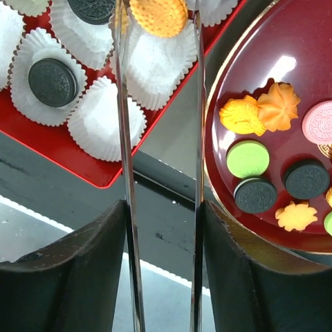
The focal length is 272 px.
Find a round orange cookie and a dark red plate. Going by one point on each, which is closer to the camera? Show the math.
Round orange cookie: pixel (158, 15), depth ~ 20.9 cm
Dark red plate: pixel (275, 41), depth ~ 23.4 cm
Compare the depths: 20.9 < 23.4
Closer: round orange cookie
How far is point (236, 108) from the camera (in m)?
0.250
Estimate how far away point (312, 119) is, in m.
0.259
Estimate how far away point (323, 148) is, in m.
0.280
